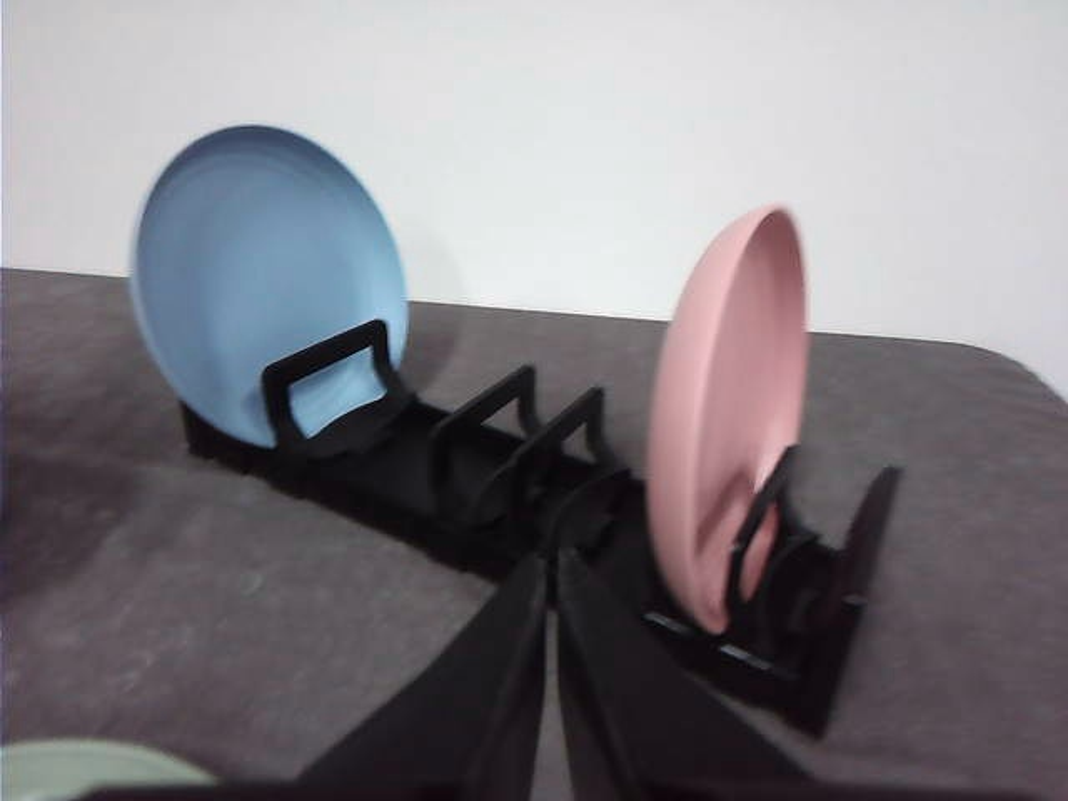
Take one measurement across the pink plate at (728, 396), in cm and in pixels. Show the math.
Physical span ≈ 17.2 cm
Edge pixels: (696, 619), (755, 211)
Apparent span = √((755 - 696)² + (619 - 211)²) = 412 px
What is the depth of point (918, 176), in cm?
68.1
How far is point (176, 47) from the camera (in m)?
0.665
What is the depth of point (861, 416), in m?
0.604
